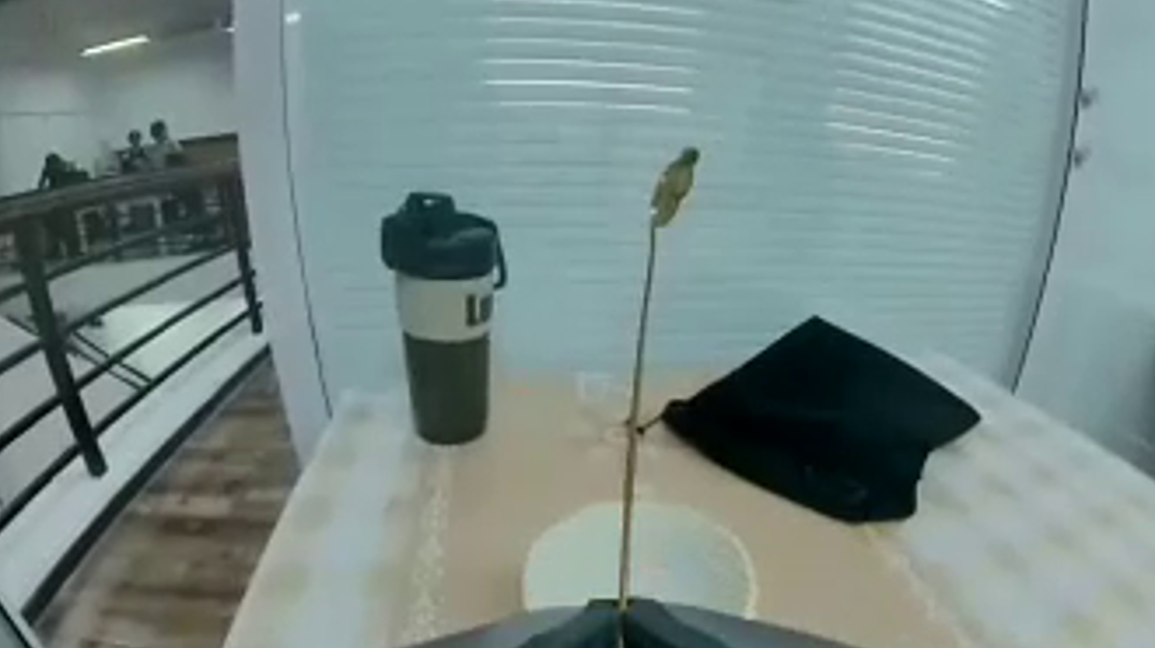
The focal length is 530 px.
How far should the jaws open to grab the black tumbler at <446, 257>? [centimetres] The black tumbler at <446, 257> is approximately 7.6 centimetres in width.
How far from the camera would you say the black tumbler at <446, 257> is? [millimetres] The estimated depth of the black tumbler at <446, 257> from the camera is 378 millimetres.
